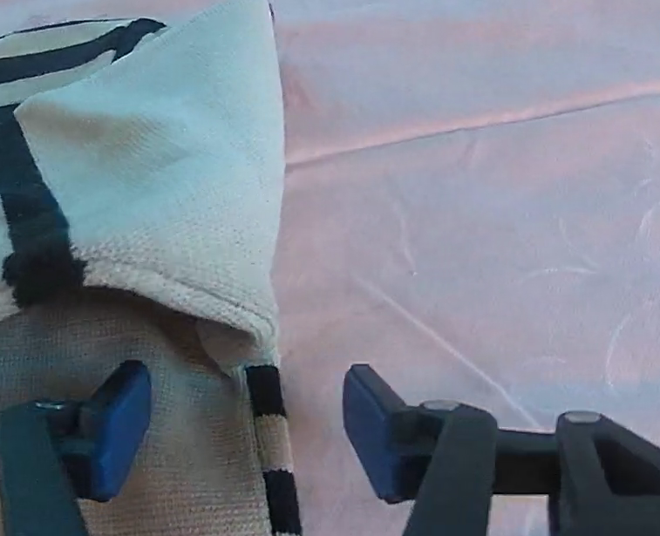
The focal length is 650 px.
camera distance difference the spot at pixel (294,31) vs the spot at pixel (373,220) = 3.4 in
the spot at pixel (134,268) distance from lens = 5.4 in
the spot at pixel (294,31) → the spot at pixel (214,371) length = 8.0 in
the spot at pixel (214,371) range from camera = 7.0 in
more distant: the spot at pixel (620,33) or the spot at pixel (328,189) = The spot at pixel (620,33)
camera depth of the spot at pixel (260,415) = 6.7 in
